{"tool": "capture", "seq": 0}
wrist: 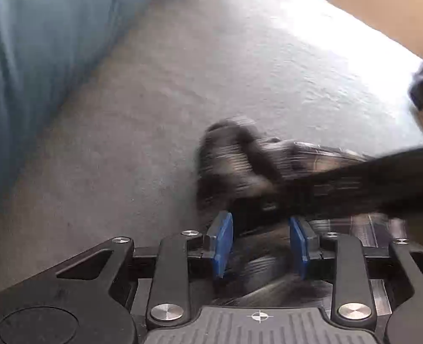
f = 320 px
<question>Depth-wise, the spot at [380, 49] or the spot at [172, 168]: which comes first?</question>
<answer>the spot at [172, 168]</answer>
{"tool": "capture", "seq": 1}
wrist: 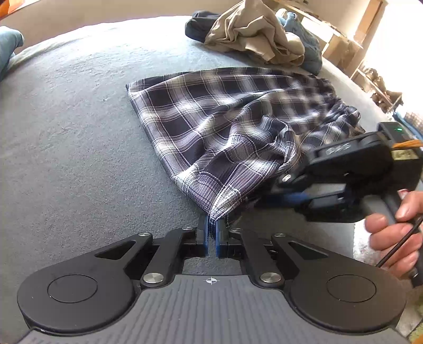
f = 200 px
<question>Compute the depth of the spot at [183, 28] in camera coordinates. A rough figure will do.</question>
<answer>46 centimeters</answer>
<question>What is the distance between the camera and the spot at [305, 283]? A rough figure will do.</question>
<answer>5 centimeters</answer>
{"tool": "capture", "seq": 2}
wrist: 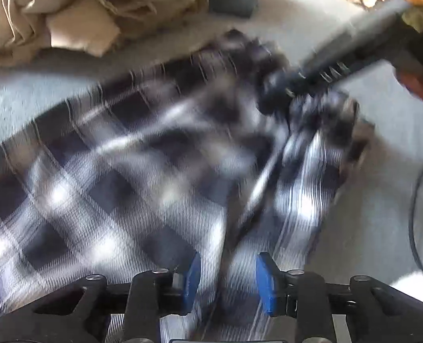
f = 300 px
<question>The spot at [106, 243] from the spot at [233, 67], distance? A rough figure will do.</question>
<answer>22 centimeters</answer>
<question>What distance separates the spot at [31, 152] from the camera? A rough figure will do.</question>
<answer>21 centimeters</answer>
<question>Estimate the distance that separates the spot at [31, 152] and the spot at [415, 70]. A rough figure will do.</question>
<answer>33 centimeters</answer>
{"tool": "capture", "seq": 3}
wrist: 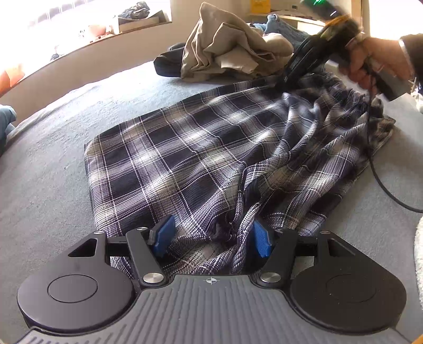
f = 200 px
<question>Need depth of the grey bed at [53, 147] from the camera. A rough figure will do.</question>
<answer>27 centimeters</answer>
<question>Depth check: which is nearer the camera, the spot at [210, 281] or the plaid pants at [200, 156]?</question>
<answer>the spot at [210, 281]</answer>
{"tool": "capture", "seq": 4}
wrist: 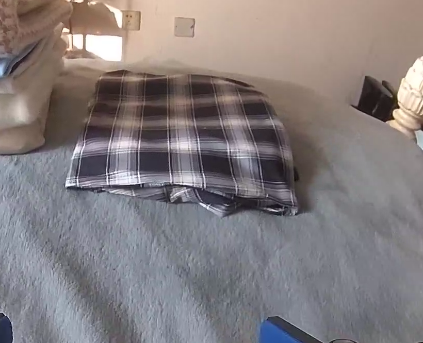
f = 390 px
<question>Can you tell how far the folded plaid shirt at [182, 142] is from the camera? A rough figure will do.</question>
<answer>43 centimeters</answer>
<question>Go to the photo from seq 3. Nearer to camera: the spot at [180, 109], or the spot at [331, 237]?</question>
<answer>the spot at [331, 237]</answer>
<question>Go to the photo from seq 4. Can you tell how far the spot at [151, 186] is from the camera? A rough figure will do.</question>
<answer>39 centimeters</answer>
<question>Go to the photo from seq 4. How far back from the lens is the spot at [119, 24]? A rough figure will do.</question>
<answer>149 centimeters</answer>
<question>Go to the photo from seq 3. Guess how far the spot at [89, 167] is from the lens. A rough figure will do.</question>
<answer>21 centimeters</answer>
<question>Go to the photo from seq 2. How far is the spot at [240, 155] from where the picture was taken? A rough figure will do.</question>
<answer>25 centimeters</answer>
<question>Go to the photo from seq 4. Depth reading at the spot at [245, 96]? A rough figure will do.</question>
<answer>53 centimeters</answer>
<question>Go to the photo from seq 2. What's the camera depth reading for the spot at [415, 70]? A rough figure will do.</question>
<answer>21 centimeters</answer>
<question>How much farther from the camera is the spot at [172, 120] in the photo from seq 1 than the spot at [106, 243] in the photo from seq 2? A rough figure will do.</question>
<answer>5 centimeters</answer>
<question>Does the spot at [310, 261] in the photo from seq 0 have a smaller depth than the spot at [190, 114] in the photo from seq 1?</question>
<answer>yes</answer>
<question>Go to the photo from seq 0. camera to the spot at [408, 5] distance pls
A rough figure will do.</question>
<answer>104 centimeters</answer>
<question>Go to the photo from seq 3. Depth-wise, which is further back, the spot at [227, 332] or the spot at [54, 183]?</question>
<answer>the spot at [54, 183]</answer>
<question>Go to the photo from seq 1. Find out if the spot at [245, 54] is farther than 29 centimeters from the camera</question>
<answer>yes</answer>
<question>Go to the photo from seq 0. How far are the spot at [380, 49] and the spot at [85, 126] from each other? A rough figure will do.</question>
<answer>60 centimeters</answer>
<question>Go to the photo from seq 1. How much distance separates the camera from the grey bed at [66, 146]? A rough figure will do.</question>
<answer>19 centimeters</answer>
